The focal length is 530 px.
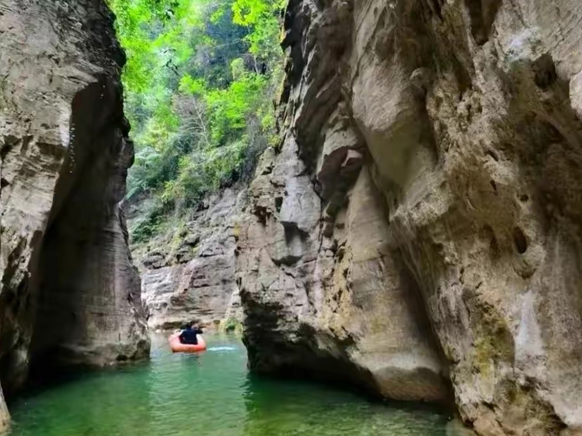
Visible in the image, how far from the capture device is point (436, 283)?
272 inches

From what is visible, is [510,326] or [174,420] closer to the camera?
[510,326]

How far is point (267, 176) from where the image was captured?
42.3 ft

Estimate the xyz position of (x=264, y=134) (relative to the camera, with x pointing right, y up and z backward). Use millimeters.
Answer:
(-1160, 3632, -23011)

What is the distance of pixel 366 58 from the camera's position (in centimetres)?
804

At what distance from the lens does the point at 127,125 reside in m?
15.0

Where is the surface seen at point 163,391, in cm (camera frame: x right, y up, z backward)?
(-240, -326, -993)

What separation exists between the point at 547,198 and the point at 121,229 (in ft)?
40.5

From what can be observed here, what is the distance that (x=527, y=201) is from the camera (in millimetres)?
5151

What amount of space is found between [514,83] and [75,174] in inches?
385

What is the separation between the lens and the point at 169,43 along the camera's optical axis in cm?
2638

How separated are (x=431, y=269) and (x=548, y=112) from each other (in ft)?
9.55

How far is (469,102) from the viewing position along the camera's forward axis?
18.7 ft

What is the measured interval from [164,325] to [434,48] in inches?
796

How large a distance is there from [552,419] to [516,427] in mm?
497

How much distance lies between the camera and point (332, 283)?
9.84m

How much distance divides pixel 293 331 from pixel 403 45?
599cm

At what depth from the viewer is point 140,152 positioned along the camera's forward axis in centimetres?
3035

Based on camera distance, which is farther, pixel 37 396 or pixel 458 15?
pixel 37 396

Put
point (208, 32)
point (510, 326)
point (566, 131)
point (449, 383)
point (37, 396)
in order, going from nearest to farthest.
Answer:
point (566, 131)
point (510, 326)
point (449, 383)
point (37, 396)
point (208, 32)

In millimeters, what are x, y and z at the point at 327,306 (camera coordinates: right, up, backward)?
(672, -1628, -9745)

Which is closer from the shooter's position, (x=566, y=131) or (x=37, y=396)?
(x=566, y=131)

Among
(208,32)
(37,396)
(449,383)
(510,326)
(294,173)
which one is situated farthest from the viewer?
(208,32)
